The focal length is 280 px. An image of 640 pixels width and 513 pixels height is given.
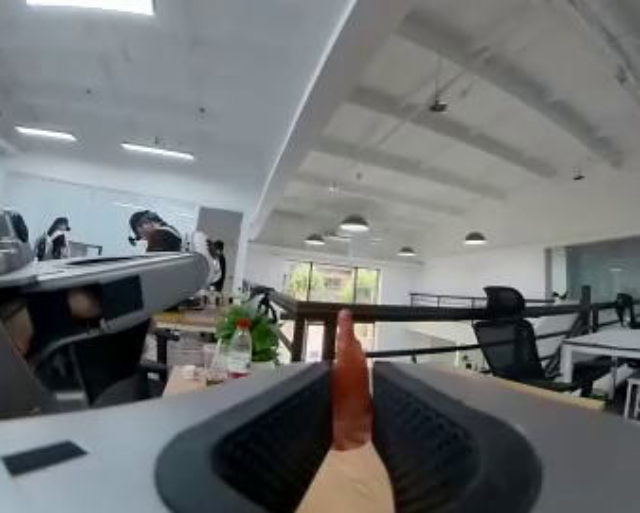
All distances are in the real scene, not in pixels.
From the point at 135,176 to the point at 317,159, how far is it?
3593 mm

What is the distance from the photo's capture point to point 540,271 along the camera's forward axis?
5.153m

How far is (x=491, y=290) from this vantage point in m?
1.478

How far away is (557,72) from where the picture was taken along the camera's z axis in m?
2.233

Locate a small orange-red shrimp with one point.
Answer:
[351,394]

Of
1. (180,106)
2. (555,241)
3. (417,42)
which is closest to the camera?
(417,42)

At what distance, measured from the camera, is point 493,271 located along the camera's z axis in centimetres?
604.1

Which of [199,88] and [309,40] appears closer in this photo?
[309,40]

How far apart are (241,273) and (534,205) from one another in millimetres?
6498

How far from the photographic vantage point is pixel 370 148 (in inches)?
195.13

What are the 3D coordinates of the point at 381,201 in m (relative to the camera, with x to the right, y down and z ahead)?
(1.491, -1.329, 6.765)

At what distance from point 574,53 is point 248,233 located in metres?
6.271

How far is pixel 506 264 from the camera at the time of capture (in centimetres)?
581.0

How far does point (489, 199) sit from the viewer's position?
243.02 inches

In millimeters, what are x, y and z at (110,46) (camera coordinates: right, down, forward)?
(-2820, -2628, 2764)

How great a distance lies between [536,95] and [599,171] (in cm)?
301.6

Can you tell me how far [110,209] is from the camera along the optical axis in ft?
16.179

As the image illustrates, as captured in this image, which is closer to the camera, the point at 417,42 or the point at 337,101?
the point at 337,101
